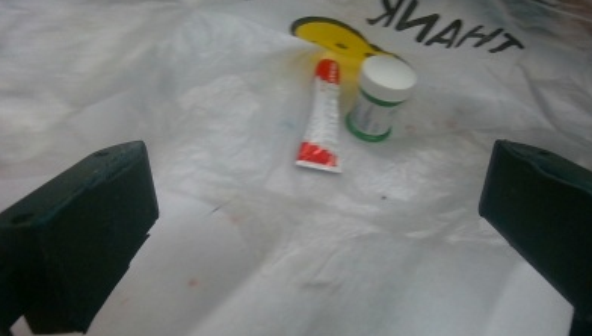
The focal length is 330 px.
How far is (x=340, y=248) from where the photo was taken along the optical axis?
204mm

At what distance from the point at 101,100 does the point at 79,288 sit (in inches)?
9.05

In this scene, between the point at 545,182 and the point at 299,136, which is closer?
the point at 545,182

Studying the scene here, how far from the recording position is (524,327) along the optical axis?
188 mm

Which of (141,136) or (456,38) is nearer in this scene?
(141,136)

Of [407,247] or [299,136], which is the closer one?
[407,247]

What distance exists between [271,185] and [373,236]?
76 mm

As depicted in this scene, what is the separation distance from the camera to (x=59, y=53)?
277mm

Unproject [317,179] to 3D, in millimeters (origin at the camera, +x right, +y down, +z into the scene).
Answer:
(16, 8, 234)

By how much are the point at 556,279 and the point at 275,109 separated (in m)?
0.227

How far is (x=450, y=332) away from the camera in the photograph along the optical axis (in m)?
0.182

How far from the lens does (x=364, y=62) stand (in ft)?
0.779

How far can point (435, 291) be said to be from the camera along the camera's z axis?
0.196 metres

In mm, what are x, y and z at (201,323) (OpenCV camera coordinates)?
(-48, 80, 167)

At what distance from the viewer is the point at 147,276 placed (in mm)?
178

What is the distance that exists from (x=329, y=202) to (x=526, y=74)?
0.628 ft

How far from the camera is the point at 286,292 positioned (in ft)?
0.599
